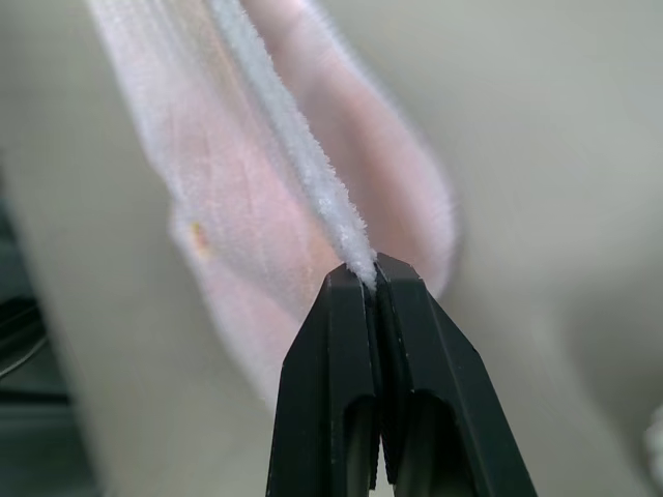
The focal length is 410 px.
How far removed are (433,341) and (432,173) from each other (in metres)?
0.139

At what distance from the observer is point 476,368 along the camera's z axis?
0.064 metres

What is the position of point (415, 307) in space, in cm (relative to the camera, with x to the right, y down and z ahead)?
(1.5, 1.0, 6.9)

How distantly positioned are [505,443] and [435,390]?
0.037 feet

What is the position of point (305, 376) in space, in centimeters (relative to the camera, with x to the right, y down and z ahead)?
(-0.3, 2.0, 6.3)

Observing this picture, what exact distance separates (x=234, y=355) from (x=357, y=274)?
0.089 m

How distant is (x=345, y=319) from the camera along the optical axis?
0.223 ft

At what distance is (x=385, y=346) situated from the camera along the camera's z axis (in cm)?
6.8

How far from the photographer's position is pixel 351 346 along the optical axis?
64 millimetres

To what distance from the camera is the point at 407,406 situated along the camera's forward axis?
0.059 meters

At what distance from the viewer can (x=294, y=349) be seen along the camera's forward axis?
67 mm

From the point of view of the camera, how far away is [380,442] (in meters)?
0.067

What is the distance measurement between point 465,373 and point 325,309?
0.025 m

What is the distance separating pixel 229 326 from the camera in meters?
0.154

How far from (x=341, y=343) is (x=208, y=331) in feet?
0.346

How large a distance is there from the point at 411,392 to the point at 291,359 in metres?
0.019

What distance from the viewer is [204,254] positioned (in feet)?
0.529

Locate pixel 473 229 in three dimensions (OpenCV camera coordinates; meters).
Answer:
(0.065, -0.008, 0.181)
